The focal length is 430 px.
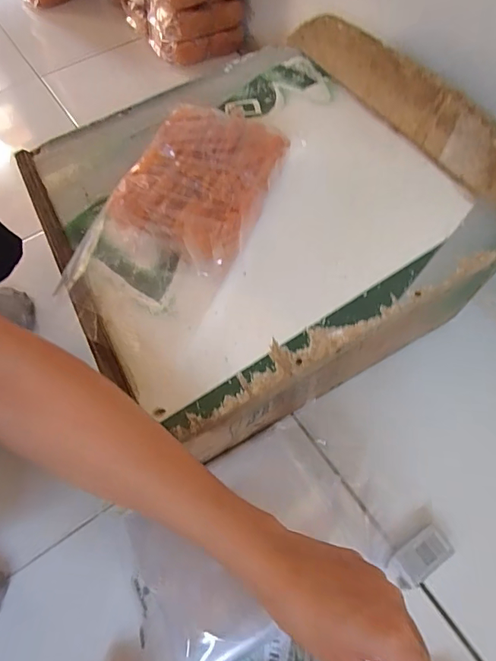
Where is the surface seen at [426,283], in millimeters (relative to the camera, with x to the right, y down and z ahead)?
(156, -46, 398)

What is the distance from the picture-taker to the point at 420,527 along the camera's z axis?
0.490 metres

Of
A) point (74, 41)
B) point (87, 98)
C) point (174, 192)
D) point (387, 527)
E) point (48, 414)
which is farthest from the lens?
point (87, 98)

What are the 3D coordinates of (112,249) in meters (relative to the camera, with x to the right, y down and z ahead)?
(-0.141, -0.086, 0.428)

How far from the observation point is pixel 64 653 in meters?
0.434

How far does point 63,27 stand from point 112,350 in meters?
0.981

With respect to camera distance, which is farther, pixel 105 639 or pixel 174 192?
pixel 105 639

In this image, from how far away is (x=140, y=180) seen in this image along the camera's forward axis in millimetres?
386

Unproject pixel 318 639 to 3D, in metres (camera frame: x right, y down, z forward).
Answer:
(0.040, 0.181, 0.305)

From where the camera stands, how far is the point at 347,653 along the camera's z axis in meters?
0.305

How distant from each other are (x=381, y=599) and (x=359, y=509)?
0.605 ft

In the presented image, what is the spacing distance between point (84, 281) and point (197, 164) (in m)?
0.160

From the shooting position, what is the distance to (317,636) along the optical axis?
1.000 feet

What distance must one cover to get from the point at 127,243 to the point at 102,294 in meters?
0.058

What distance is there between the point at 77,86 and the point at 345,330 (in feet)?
3.418

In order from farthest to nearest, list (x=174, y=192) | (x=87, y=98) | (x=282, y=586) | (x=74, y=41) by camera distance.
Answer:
(x=87, y=98) > (x=74, y=41) > (x=174, y=192) > (x=282, y=586)

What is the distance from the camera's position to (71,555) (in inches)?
18.44

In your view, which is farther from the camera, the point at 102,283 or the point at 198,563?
the point at 198,563

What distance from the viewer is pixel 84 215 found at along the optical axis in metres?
0.439

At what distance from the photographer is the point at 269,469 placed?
0.489 metres

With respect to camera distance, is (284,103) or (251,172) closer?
(251,172)

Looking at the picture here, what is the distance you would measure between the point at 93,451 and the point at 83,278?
205mm

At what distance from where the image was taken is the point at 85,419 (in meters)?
0.257
